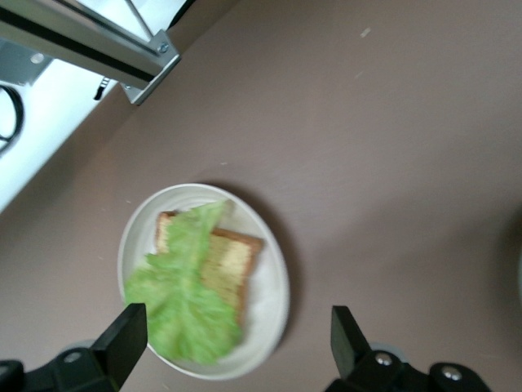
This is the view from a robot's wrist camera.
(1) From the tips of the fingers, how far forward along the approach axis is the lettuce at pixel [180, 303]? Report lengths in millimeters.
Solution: 134 mm.
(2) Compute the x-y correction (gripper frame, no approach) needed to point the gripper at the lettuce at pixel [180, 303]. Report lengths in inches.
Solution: 2.7 in to the left and 2.3 in down.
